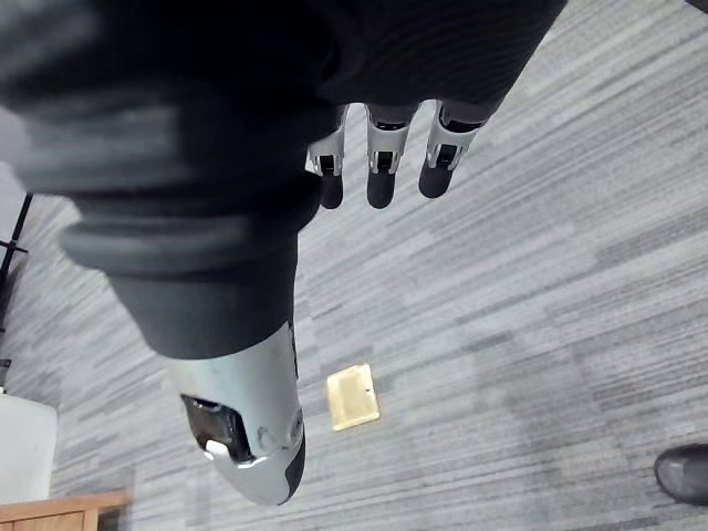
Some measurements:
The spot at pixel (x=695, y=93) has a depth from the camera of 21.7 inches.
Of the spot at pixel (x=555, y=379) and the spot at pixel (x=454, y=319), the one with the larger depth is the spot at pixel (x=454, y=319).
As far as I can tell, the spot at pixel (x=518, y=221) is 25.6 inches from the camera.
The distance from the camera to the spot at pixel (x=319, y=180) comes out to 2.7 inches.
The depth of the spot at pixel (x=585, y=20) is 28.0 inches.
The spot at pixel (x=27, y=437) sits 51.1 inches from the camera.
